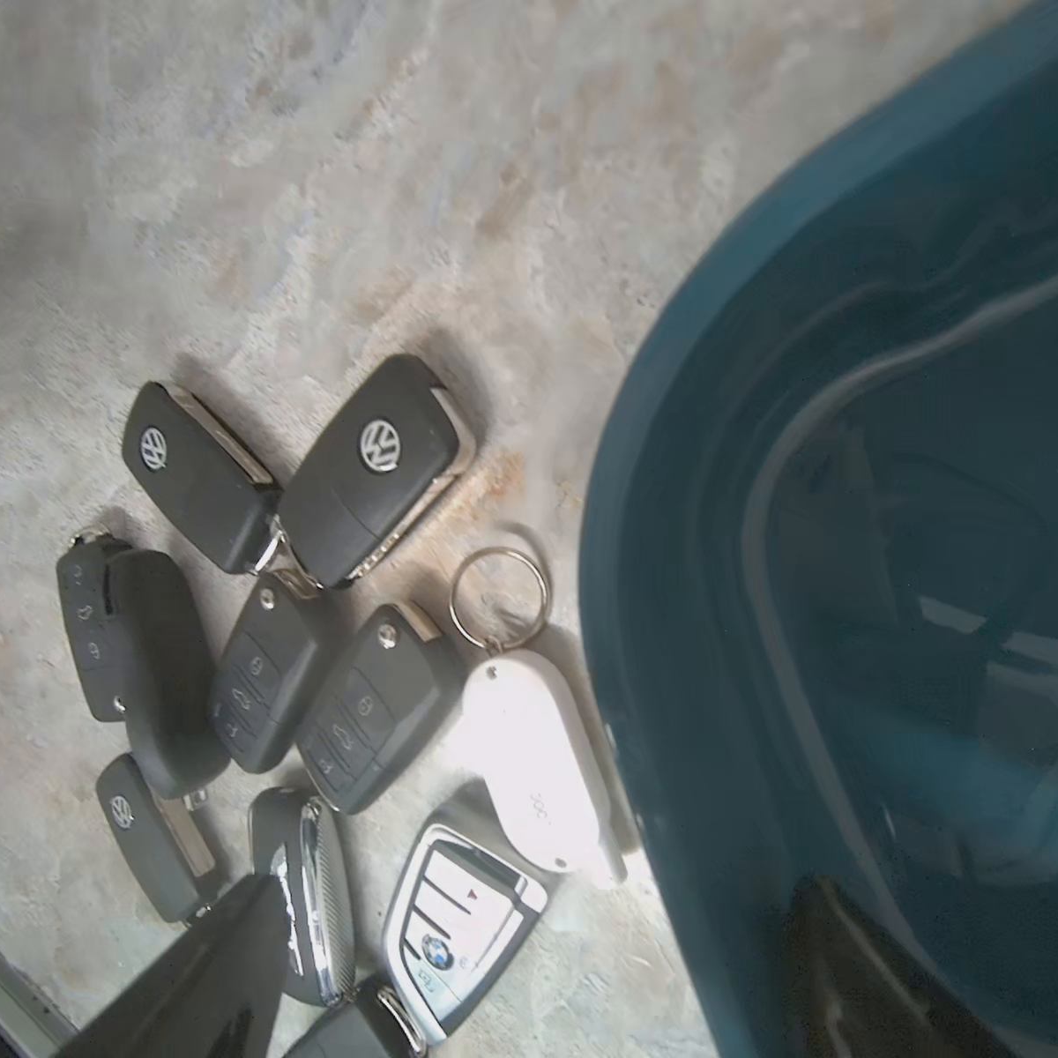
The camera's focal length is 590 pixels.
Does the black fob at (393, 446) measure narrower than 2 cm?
No.
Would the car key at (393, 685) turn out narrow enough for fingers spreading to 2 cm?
No.
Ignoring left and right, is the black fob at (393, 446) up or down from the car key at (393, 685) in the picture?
up
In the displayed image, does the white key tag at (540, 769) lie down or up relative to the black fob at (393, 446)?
down
